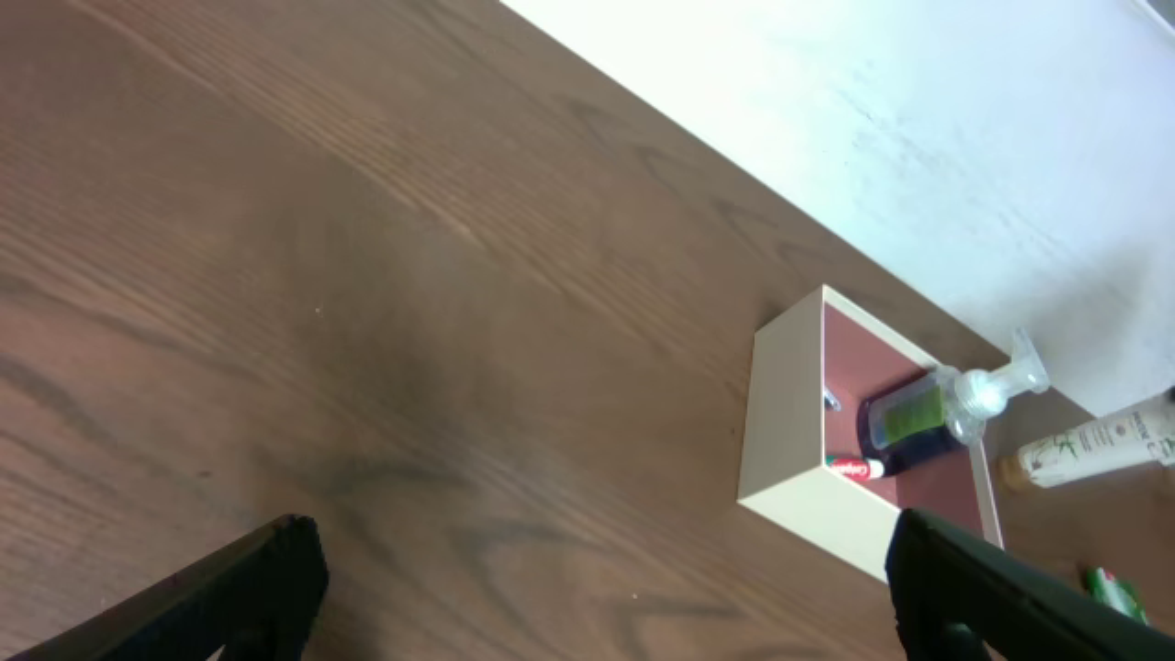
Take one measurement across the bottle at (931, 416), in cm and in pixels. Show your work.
Real size ≈ 16.4 cm
Endpoints: (862, 449), (1041, 365)
Size in the image = √((1041 − 862)² + (449 − 365)²) = 198 px
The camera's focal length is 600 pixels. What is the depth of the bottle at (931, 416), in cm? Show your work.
Depth = focal length × real size ÷ size in the image = 600 × 16.4 ÷ 198 = 49.7 cm
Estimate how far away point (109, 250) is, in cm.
34.1
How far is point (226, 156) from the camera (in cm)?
40.7
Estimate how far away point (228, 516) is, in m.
0.31
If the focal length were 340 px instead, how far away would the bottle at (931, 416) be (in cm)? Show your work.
Depth = focal length × real size ÷ size in the image = 340 × 16.4 ÷ 198 = 28.2 cm
